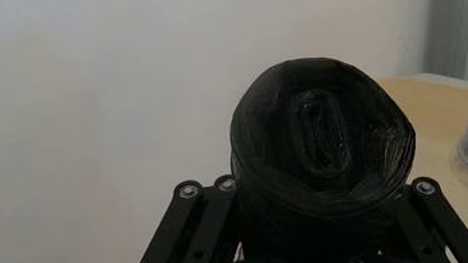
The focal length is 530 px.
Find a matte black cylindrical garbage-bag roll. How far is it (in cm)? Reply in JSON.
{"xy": [322, 141], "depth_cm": 13.4}
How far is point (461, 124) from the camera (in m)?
0.570
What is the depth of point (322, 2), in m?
0.504
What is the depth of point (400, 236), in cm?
14.3
